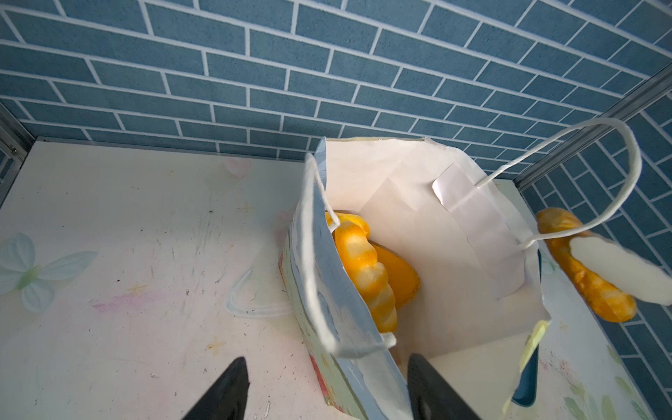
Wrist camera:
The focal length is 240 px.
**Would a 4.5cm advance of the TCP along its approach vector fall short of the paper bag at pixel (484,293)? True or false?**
True

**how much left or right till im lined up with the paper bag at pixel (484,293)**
Right by 14cm

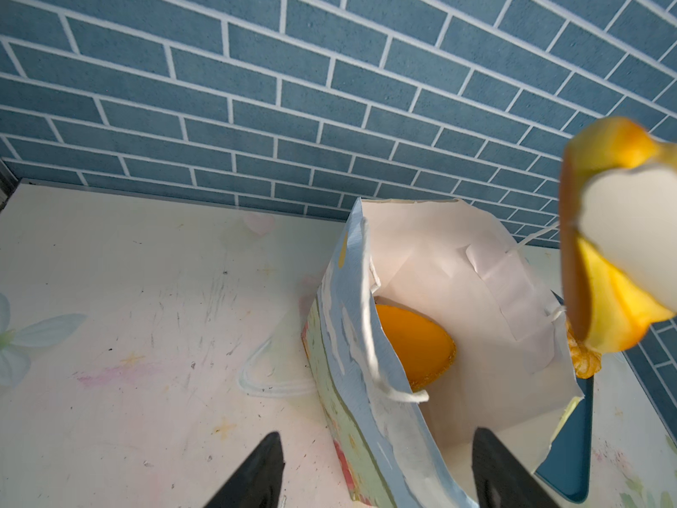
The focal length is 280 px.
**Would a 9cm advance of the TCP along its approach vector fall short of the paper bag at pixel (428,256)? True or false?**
True

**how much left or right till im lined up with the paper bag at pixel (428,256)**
Right by 5cm

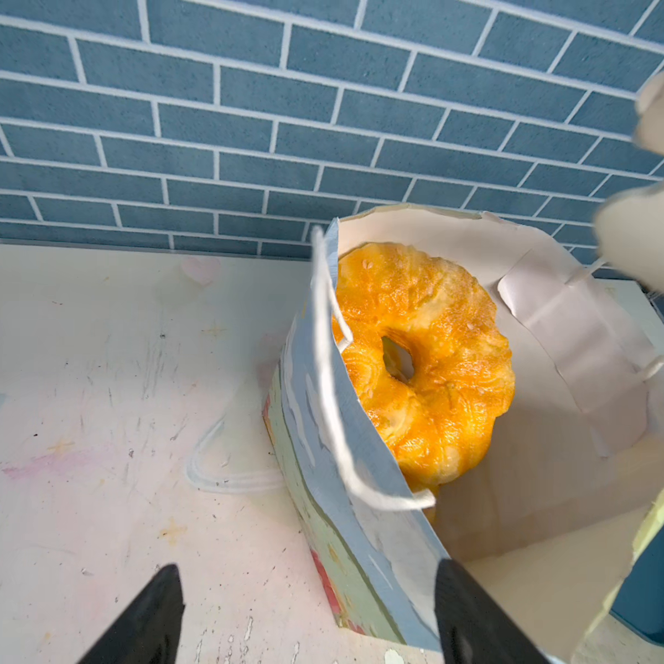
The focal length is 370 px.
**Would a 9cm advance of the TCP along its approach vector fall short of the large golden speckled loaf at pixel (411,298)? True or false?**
True

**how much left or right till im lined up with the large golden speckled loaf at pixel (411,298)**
Right by 6cm

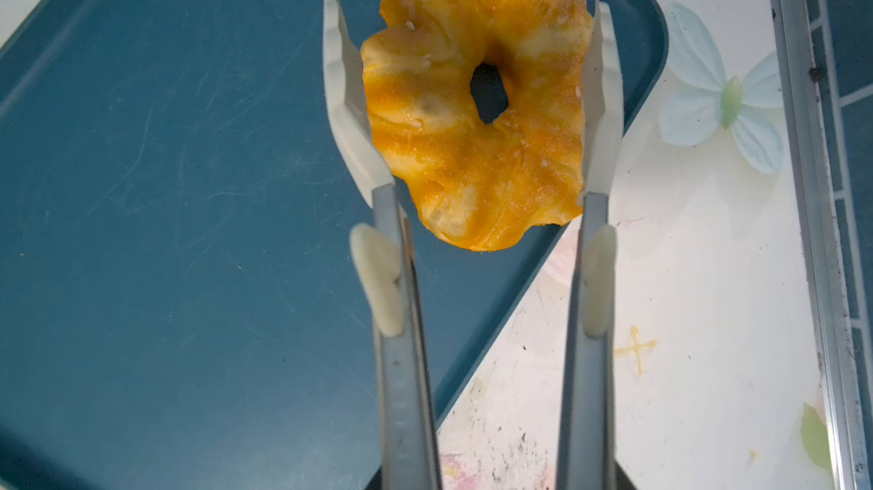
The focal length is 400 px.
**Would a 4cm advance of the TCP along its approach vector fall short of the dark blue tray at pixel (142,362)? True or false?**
True

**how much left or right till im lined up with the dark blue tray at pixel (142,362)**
Left by 17cm

